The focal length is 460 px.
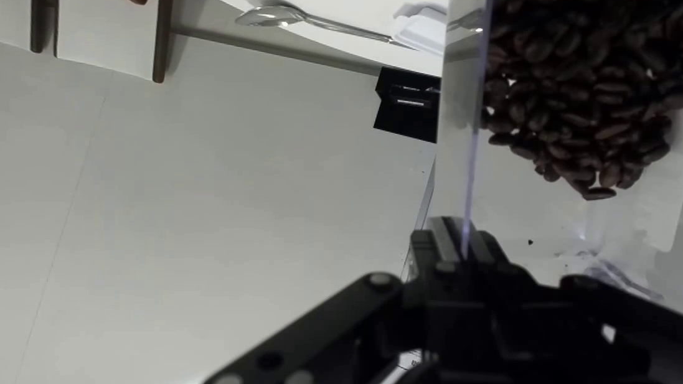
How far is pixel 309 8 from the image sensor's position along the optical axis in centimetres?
65.0

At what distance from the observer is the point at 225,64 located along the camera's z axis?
1.66 m

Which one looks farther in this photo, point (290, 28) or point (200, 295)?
point (200, 295)

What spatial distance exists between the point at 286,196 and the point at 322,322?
151.5 cm

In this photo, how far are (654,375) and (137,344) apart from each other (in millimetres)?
1908

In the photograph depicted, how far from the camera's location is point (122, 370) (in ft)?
5.75

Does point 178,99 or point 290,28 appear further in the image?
point 178,99

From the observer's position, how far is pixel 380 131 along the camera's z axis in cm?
152.0

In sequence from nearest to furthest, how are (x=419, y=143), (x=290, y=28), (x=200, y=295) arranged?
1. (x=290, y=28)
2. (x=419, y=143)
3. (x=200, y=295)

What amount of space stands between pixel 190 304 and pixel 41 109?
3.230 feet

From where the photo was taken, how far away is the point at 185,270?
1699 millimetres

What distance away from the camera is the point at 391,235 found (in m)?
1.50

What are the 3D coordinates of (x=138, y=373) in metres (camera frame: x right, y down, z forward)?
(-0.753, 0.675, 1.734)

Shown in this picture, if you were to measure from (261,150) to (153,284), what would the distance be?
0.65m

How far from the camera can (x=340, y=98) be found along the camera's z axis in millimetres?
1559

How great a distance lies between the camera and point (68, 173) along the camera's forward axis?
183.6 centimetres

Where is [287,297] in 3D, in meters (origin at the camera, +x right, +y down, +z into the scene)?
(-0.186, 0.366, 1.587)

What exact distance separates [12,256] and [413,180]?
64.26 inches

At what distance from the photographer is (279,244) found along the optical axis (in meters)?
1.60

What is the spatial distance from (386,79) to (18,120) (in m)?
1.51

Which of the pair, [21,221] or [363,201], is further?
[21,221]

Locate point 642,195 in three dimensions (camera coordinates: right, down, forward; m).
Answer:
(0.154, 0.002, 0.227)

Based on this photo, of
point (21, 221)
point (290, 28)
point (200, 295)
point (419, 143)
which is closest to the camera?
point (290, 28)
